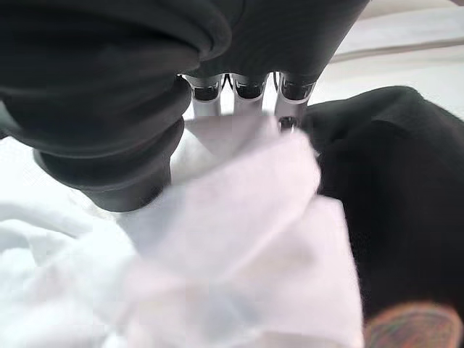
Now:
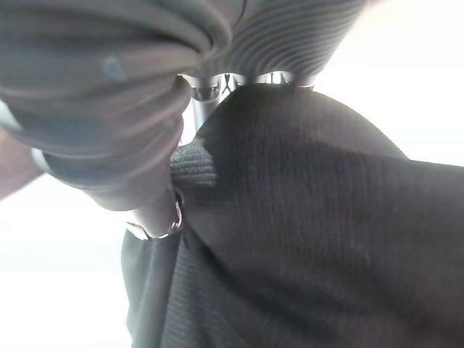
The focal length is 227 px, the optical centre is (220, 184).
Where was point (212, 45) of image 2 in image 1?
on the gripper
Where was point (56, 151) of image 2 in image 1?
on the gripper
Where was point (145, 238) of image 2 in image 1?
out of view
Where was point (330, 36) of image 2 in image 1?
on the gripper
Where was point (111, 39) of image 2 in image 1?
on the gripper
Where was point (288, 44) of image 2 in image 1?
on the gripper
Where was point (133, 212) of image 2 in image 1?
on the gripper
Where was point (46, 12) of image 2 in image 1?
on the gripper
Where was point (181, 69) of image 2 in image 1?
on the gripper
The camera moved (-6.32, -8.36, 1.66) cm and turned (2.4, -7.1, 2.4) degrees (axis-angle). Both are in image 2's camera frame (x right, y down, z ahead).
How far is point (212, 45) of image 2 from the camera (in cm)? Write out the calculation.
In image 1: it moves with the camera, so can't triangulate
Estimated depth: about 5.2 cm
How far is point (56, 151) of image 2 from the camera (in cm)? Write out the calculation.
In image 1: it moves with the camera, so can't triangulate
Estimated depth: about 4.4 cm
